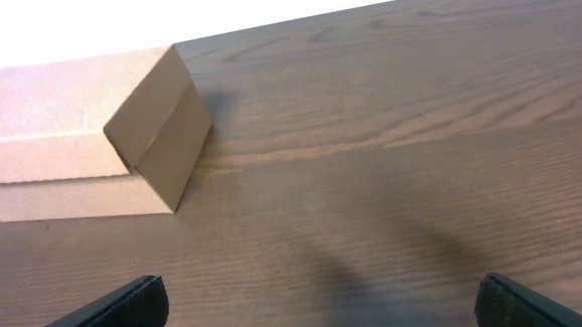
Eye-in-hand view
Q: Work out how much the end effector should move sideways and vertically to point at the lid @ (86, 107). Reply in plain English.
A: To face the lid @ (86, 107) head-on, the hand should translate 0.181 m left and 0.019 m up.
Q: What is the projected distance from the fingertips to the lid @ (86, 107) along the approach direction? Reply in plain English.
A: The forward distance from the fingertips along the approach axis to the lid @ (86, 107) is 0.177 m.
